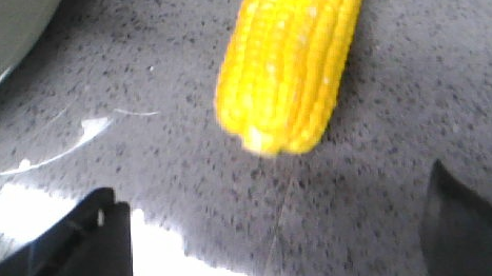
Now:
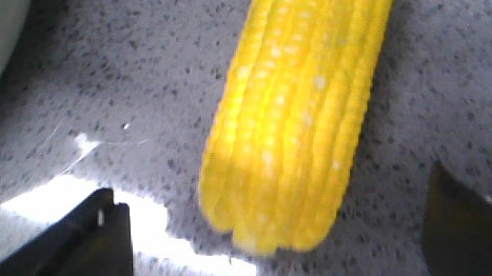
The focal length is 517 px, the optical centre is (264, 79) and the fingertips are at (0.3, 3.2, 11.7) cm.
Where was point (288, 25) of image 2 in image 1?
out of view
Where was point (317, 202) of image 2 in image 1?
[311, 109]
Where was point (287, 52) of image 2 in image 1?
out of view
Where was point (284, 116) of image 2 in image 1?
[284, 37]
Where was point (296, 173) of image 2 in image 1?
[294, 81]
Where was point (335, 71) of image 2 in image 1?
[325, 4]
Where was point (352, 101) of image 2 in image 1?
[338, 31]
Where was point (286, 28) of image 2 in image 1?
out of view
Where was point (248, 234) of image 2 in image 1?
[255, 132]
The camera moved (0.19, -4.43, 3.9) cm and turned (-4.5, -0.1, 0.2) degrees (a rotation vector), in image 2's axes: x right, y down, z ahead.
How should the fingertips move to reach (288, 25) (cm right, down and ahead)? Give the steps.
In image 1: out of view, so can't triangulate
Estimated depth ≈ 17.0 cm
Right of the camera = (x - centre x) * depth / focal length = (288 - 264) * 17.0 / 517 = 0.8 cm
Down from the camera = (y - centre y) * depth / focal length = (25 - 79) * 17.0 / 517 = -1.8 cm
Offset = (right, down, depth) - fingertips = (0.8, -1.8, 17.0) - (0.3, 3.2, 11.7) = (0.5, -5.0, 5.3) cm
Between the fingers? no
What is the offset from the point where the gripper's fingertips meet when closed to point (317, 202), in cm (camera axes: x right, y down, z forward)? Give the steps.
In image 1: (311, 109)
Lens distortion: small
Corrected for the turn = (311, 109) rotated by (4.5, 0.1, -0.2) degrees = (312, 68)
Shift in y = 68 - 202 = -134 px
Pixels from centre = 68 - 79 = -11 px
Depth = (focal length * move down - pixels from centre * move ahead) / shift = (517 * (-4.43) - (-11) * 3.9) / (-134) = (-2290.31 - (-42.9)) / (-134) = -2247.41 / (-134) = 16.8 cm
Right of the camera = (x - centre x) * depth / focal length = (317 - 264) * 16.8 / 517 = 1.7 cm
Down from the camera = (y - centre y) * depth / focal length = (202 - 79) * 16.8 / 517 = 4.0 cm
Offset = (right, down, depth) - fingertips = (1.7, 4.0, 16.8) - (0.3, 3.2, 11.7) = (1.4, 0.8, 5.1) cm
Between the fingers? no
